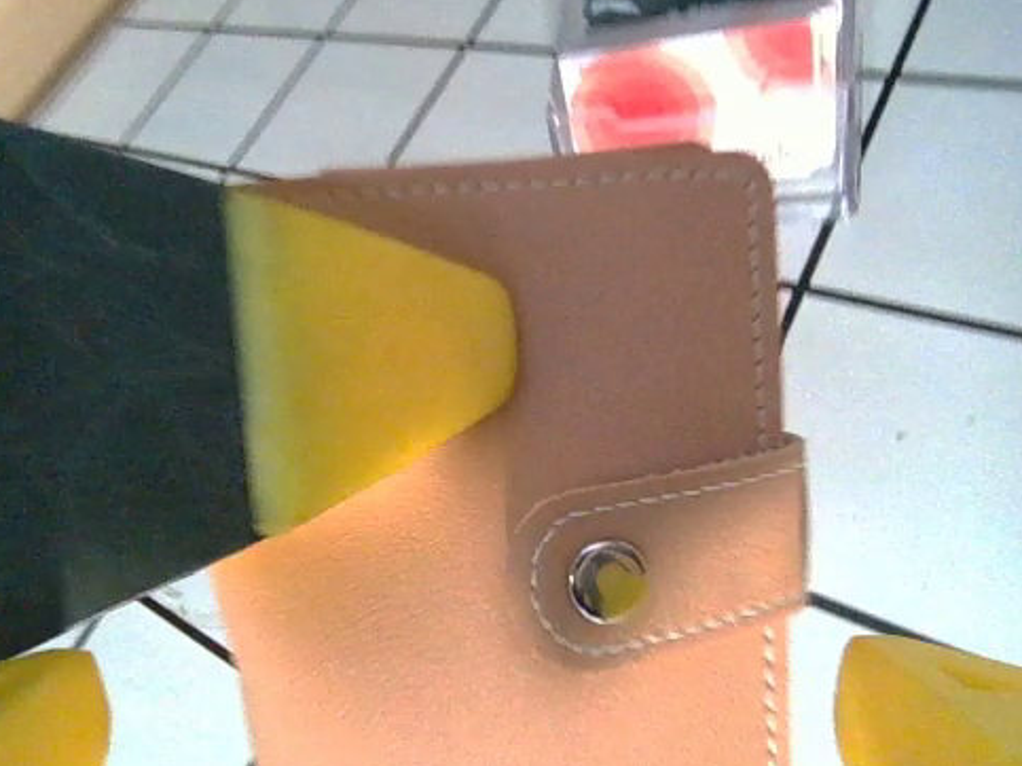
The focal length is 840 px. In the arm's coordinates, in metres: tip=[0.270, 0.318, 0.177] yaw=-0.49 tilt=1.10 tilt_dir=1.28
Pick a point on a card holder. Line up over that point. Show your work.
Card holder: at (468, 669)
Spot straight below the gripper: (499, 712)
Offset right in the picture ≈ -0.002 m
Offset up in the picture ≈ 0.004 m
Picture right, in the arm's axes = (cos(yaw), sin(yaw)) = (cos(-0.49), sin(-0.49)) = (0.882, -0.471)
Picture up, in the arm's axes = (-sin(yaw), cos(yaw)) = (0.471, 0.882)
Move = offset right * picture right + offset up * picture up = -0.002 * (0.882, -0.471) + 0.004 * (0.471, 0.882) = (0.000, 0.004) m
Target = tip + move = (0.270, 0.318) + (0.000, 0.004) = (0.270, 0.322) m
Length of the move = sqrt(0.000^2 + 0.004^2) = 0.004 m
Lined up to begin with (within 0.02 m)? 0.004 < 0.02, so yes
